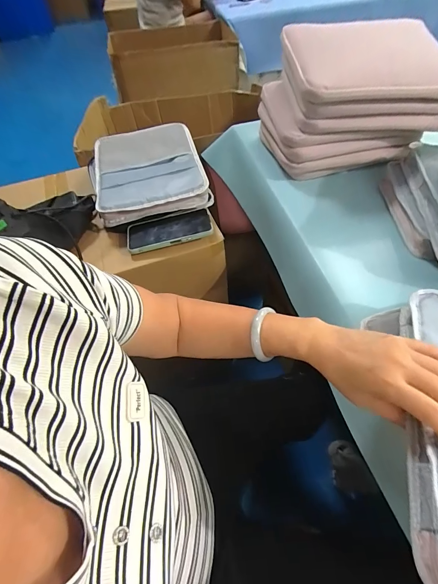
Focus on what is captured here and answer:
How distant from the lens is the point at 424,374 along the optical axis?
0.897ft

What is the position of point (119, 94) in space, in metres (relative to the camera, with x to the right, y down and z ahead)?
(-0.460, -0.910, 1.417)

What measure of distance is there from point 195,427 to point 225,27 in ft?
5.469

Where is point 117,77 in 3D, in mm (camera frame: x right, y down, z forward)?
(-434, -921, 1320)

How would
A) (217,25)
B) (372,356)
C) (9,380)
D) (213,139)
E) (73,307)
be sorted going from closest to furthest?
(9,380)
(73,307)
(372,356)
(213,139)
(217,25)

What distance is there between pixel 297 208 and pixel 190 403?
40.2cm

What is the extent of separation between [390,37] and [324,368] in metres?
0.678

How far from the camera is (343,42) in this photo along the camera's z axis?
589 mm

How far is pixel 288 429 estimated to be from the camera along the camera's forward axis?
603mm

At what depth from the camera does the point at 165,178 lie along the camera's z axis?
0.620 metres

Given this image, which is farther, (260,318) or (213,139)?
(213,139)

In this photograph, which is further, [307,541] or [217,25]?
[217,25]

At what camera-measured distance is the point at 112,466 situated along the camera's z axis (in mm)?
232

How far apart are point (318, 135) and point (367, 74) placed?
0.843 feet

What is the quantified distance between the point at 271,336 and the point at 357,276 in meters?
0.200

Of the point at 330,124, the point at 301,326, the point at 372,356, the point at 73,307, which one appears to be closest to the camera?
the point at 73,307

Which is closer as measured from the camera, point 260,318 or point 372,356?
point 372,356

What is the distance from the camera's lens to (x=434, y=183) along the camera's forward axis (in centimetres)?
49.5

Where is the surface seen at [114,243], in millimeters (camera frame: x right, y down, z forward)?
(-207, -96, 609)

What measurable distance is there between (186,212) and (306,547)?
0.610 meters

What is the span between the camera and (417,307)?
35.9 centimetres

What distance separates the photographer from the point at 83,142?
1.080 metres

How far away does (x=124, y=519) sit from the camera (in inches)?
9.18
